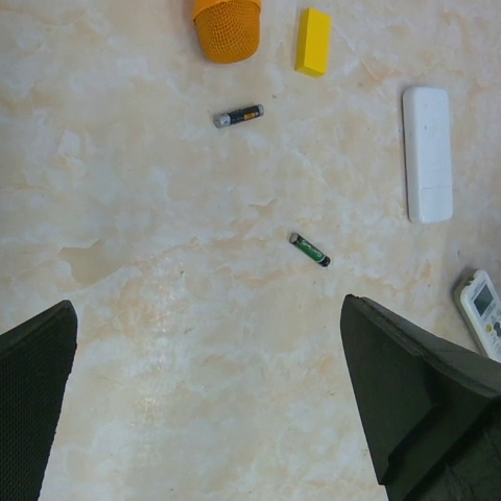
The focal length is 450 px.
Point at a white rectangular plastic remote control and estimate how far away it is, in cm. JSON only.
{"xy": [424, 101], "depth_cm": 43.8}
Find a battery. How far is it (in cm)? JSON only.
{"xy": [297, 240], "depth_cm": 38.0}
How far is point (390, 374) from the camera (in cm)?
11.0
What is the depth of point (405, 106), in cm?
44.3
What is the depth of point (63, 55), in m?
0.292
